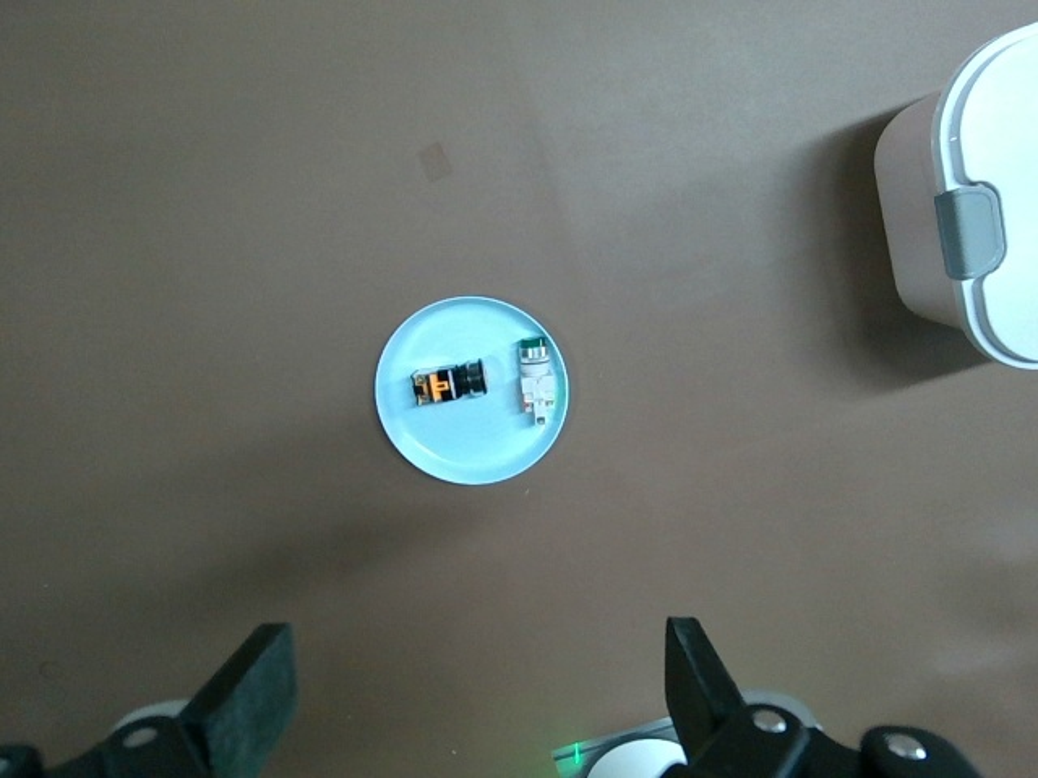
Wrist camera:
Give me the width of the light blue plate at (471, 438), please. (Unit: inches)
7.2 inches
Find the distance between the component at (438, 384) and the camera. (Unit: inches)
22.9 inches
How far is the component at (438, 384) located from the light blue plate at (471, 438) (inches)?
2.8 inches
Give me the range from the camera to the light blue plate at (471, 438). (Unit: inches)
24.5 inches
